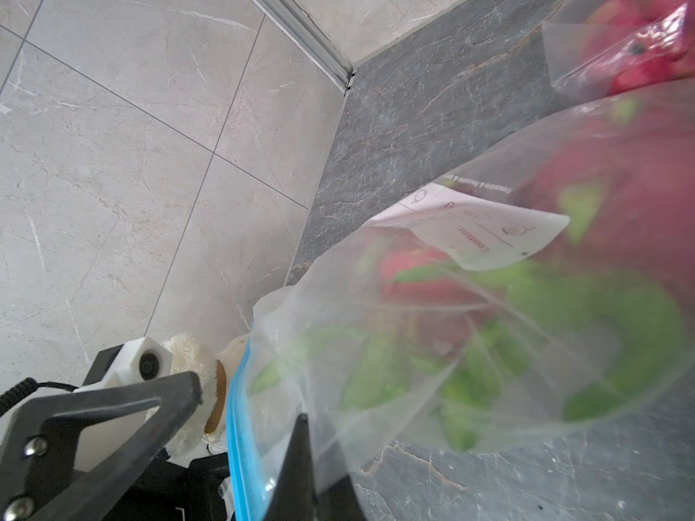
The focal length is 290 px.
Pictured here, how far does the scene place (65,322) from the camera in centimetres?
38.1

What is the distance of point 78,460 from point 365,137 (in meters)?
0.483

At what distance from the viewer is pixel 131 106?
409 millimetres

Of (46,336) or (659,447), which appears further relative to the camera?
(46,336)

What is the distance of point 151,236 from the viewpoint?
0.441 metres

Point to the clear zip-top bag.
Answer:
(503,352)

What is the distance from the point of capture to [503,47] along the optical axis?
35.2cm

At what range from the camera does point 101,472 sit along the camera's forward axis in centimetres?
9.5

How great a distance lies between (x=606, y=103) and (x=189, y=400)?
29.0 cm

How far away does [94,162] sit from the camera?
38.6 cm

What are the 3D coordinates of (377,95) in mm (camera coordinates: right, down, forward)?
(48, -258, 497)

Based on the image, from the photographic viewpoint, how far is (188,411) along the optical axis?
11.3 cm

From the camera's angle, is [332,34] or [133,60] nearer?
[133,60]

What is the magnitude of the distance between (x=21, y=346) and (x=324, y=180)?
0.502 m

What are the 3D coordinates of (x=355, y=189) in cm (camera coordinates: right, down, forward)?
(1.0, -10.4, 46.0)

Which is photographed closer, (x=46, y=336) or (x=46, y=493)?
(x=46, y=493)

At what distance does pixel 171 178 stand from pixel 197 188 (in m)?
0.042

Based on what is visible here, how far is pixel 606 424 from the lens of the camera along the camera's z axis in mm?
206
